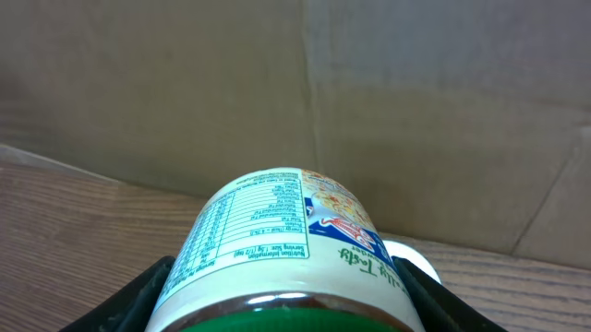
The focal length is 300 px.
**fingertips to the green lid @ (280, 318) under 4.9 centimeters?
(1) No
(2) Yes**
(2) Yes

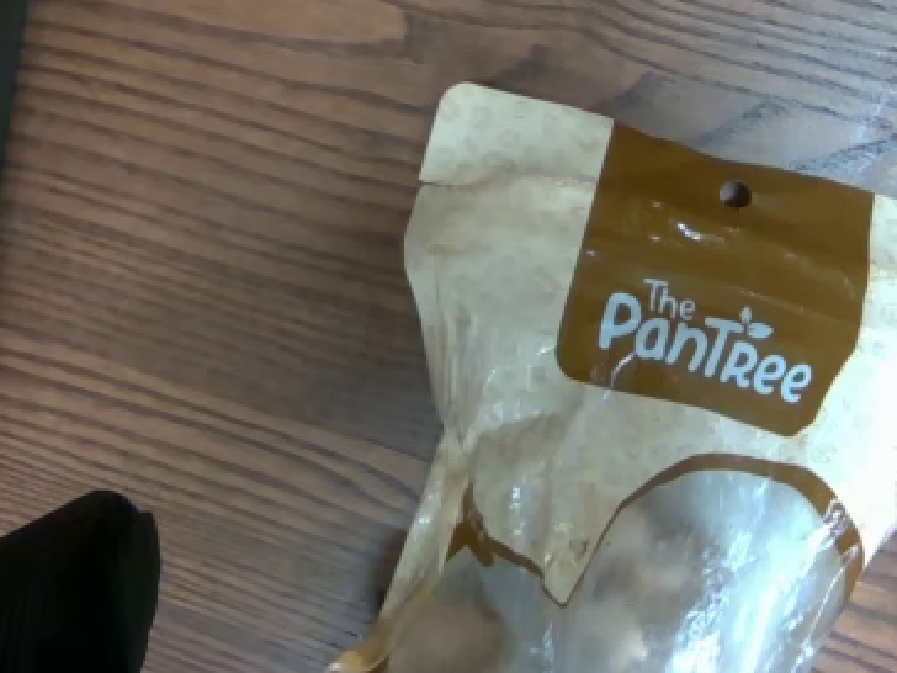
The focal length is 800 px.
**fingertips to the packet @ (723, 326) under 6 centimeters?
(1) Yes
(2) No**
(2) No

